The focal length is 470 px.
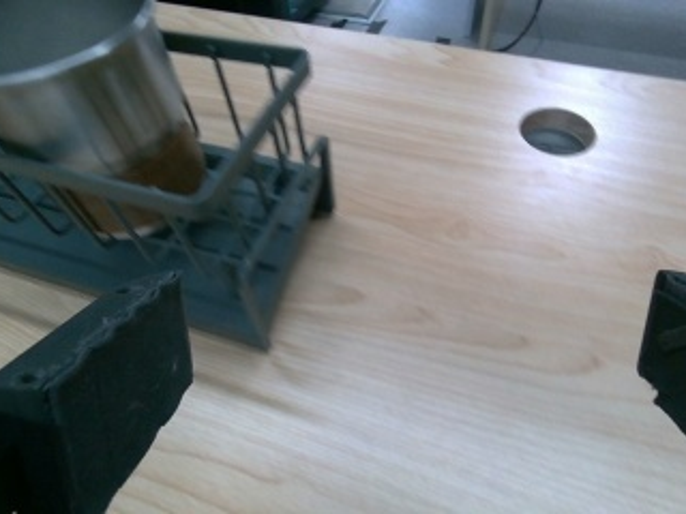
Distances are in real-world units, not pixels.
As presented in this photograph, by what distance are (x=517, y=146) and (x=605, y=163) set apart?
0.055m

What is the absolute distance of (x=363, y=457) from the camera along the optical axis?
0.197 metres

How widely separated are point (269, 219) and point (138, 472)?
12.3cm

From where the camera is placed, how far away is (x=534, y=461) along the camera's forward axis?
18.8 centimetres

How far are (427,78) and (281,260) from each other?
0.205 metres

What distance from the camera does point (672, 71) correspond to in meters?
1.326

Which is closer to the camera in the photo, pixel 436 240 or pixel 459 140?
pixel 436 240

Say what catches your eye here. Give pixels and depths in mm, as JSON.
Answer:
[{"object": "cup", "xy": [58, 86], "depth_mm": 150}]

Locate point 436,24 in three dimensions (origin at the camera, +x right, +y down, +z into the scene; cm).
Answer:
(32.6, -80.9, 159.5)

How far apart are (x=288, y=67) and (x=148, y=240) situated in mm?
104

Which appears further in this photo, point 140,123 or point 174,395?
point 140,123

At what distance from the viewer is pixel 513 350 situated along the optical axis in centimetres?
21.7

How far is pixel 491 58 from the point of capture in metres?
0.357

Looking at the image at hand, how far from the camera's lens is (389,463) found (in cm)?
19.4

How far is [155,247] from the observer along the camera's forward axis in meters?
0.234

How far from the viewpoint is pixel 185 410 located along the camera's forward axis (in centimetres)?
21.6

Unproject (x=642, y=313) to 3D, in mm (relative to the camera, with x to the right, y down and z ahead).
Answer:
(149, 28, 221)
